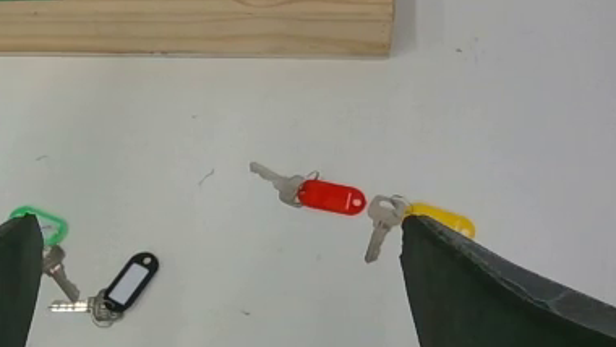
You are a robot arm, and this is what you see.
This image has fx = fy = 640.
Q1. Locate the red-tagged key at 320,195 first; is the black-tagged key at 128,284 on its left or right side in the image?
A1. left

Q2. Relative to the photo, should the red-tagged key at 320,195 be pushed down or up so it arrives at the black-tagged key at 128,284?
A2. down

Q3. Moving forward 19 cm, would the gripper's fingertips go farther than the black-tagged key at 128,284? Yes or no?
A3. yes

